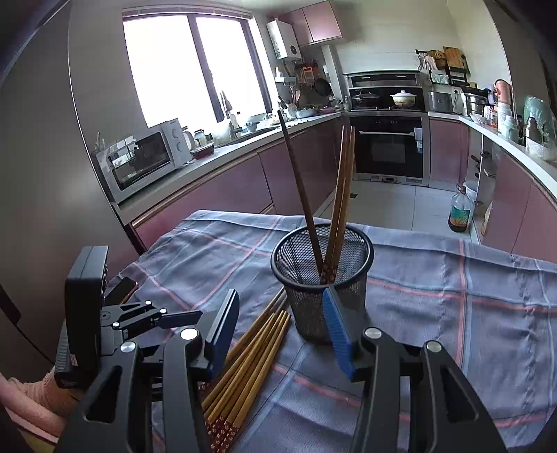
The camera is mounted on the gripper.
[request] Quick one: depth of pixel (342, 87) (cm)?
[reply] about 205.8 centimeters
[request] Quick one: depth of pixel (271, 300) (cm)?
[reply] about 27.9 centimeters
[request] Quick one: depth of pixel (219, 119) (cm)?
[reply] about 156.6 centimeters
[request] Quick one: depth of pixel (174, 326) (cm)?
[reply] about 21.3 centimeters
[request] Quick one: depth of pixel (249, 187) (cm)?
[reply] about 106.7 centimeters
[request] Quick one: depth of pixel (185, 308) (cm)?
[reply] about 29.3 centimeters
